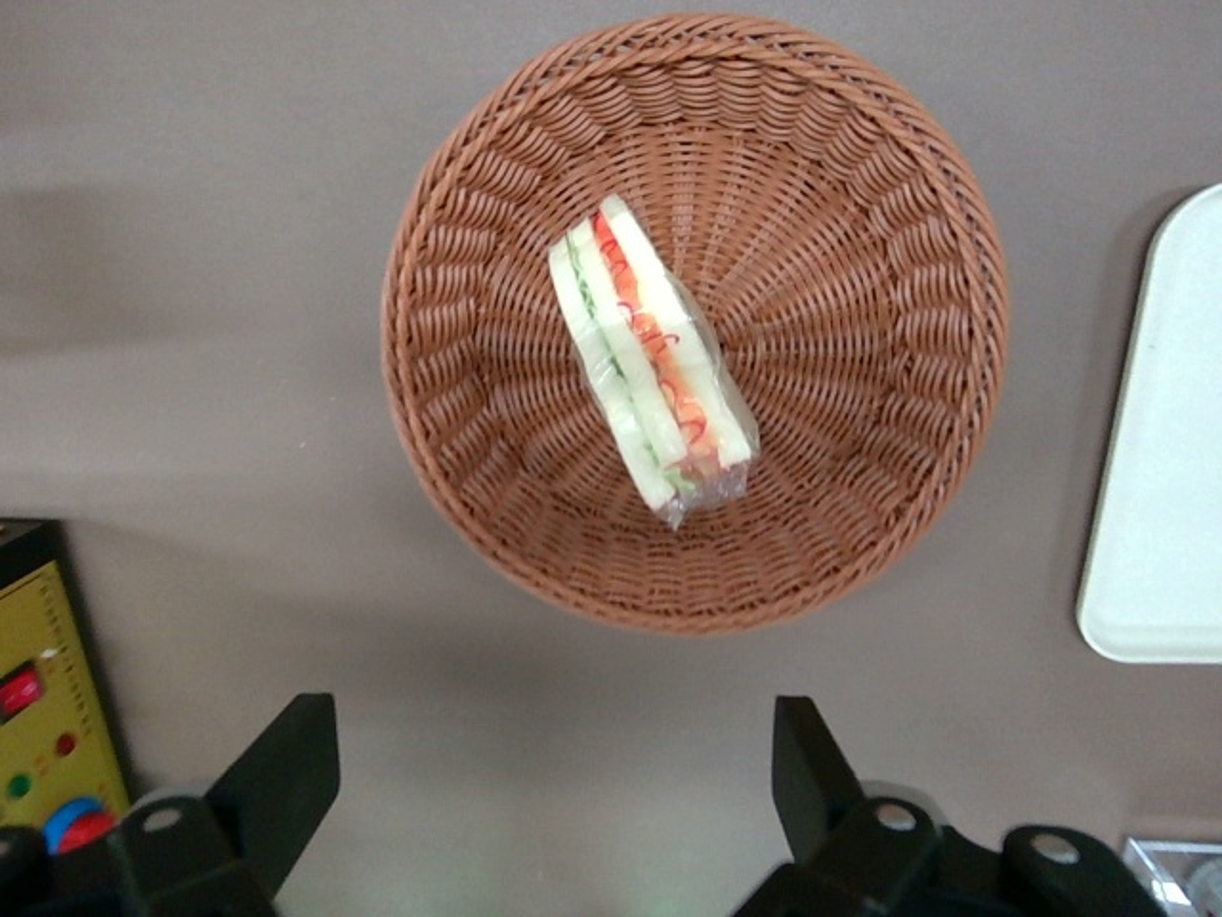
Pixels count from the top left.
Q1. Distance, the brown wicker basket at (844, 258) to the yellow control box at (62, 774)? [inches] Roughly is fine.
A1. approx. 22 in

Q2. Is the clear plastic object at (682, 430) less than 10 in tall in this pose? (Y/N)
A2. Y

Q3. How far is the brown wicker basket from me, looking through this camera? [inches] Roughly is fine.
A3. approx. 14 in

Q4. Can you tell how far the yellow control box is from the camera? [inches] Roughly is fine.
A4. approx. 19 in

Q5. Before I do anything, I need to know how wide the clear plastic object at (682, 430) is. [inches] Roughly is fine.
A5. approx. 2 in

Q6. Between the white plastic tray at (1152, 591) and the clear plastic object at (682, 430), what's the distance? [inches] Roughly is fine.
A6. approx. 13 in

